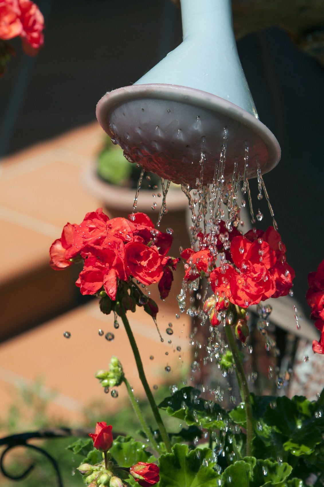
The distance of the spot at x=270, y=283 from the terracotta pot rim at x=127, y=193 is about 1099 mm.
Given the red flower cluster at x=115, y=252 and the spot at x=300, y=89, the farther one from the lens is the spot at x=300, y=89.
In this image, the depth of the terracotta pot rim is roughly 1694 mm.
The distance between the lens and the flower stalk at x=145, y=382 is 676 mm.
